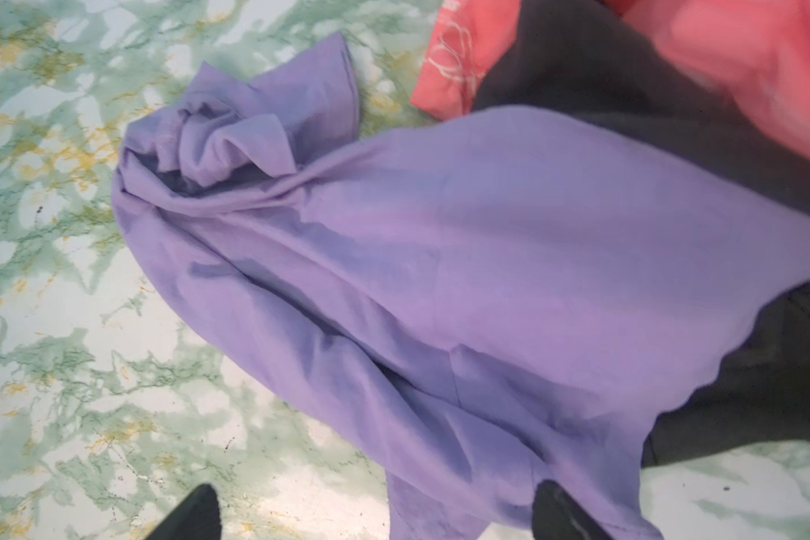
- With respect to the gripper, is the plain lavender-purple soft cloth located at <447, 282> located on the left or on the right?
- right
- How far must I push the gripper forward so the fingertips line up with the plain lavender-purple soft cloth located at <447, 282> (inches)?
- around 4.6 inches
